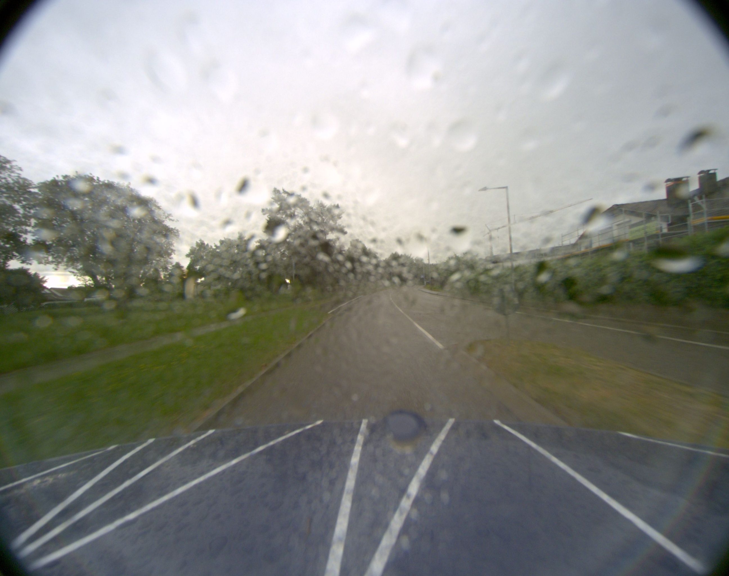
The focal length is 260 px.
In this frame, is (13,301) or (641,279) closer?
(641,279)

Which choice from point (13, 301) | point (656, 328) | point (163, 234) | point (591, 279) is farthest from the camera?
point (13, 301)

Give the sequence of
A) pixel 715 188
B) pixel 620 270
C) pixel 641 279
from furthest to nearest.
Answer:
1. pixel 715 188
2. pixel 620 270
3. pixel 641 279

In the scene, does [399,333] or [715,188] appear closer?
[399,333]

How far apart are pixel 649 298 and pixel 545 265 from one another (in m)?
6.58

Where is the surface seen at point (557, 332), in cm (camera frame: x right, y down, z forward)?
(618, 134, 825)

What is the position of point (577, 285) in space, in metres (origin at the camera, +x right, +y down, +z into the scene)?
(10.68, -0.29, 12.93)

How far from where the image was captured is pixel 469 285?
90.1ft

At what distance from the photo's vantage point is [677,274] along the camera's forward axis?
887 centimetres

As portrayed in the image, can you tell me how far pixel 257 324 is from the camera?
10007mm

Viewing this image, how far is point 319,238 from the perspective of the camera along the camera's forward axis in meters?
30.8

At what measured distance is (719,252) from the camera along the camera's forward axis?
7770mm

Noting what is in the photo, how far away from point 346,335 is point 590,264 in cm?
1259

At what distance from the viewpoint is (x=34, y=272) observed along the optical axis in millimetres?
29569

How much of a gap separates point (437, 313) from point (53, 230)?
27974 millimetres

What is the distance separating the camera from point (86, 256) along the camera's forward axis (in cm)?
1869

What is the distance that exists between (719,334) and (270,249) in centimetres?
3160

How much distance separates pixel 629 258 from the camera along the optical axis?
10.7 meters

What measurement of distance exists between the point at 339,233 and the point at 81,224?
105ft

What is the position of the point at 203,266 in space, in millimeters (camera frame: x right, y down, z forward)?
(-25597, -3889, 40422)

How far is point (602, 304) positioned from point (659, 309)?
2.26 meters

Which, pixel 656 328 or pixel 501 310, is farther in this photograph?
pixel 656 328

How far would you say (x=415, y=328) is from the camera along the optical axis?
997cm
